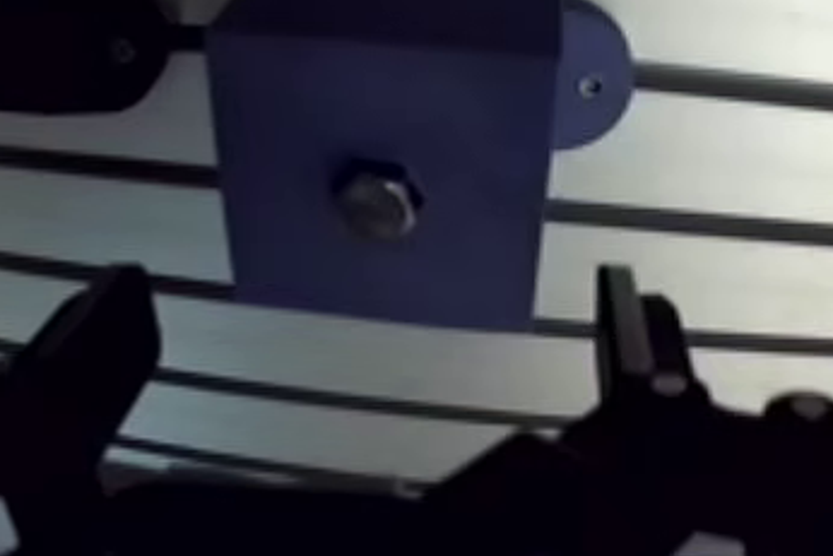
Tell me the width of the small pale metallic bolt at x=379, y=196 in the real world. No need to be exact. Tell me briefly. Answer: My estimate is 2 centimeters.
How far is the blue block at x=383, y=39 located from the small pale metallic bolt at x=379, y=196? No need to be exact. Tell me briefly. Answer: About 3 centimeters, straight-line.
